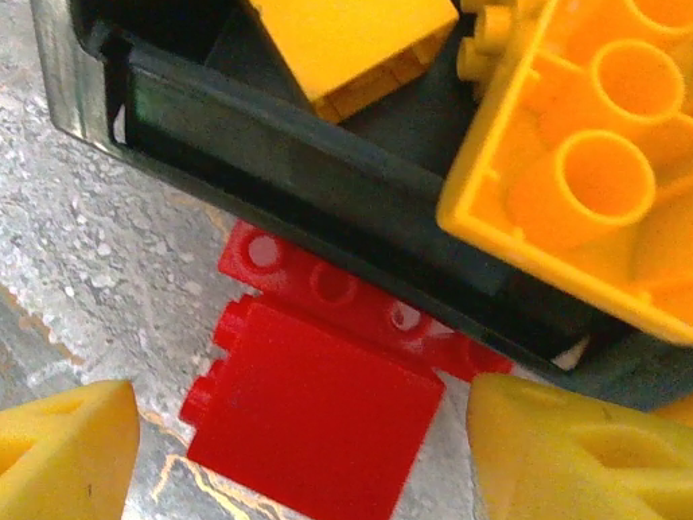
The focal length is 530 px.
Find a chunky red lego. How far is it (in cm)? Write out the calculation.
Location: (312, 418)
Opposite edges: (270, 497), (342, 332)
Size in pixels = sqrt((342 - 270)^2 + (497 - 332)^2) = 180 px
True size ≈ 3.2 cm
Distance from the camera = focal length * true size / size in pixels = 530 * 3.2 / 180 = 9.4 cm
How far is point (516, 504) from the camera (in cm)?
7.5
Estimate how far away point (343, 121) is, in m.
0.127
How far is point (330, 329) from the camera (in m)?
0.098
